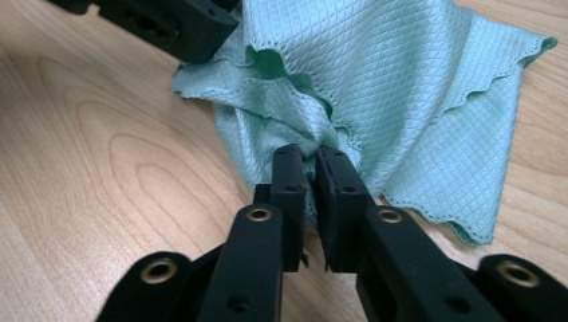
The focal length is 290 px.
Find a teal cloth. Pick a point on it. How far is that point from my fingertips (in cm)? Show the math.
Where the fingertips would meet: pixel (306, 177), depth ≈ 11.2 cm
Teal cloth: pixel (381, 79), depth ≈ 9.6 cm
Forward = object depth − fingertip depth = 9.6 − 11.2 = -1.6 cm
Right of the fingertips ≈ 2.3 cm
Down from the fingertips ≈ -3.3 cm
Total distance = √(forward² + right² + down²) = √((-1.6)² + 2.3² + (-3.3)²) = 4.3 cm
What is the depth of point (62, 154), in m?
0.124
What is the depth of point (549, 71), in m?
0.144
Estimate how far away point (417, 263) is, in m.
0.052
